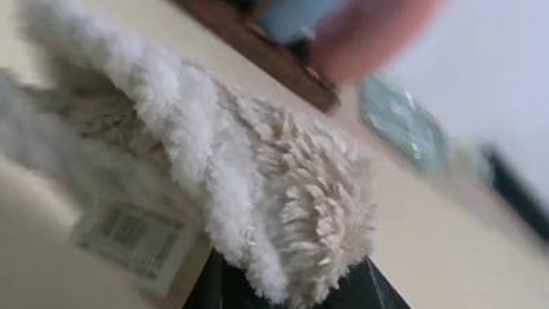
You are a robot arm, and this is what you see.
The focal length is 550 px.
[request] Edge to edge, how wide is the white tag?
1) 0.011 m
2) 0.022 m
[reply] 1)
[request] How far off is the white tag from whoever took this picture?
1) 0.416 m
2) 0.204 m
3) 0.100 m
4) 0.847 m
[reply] 3)
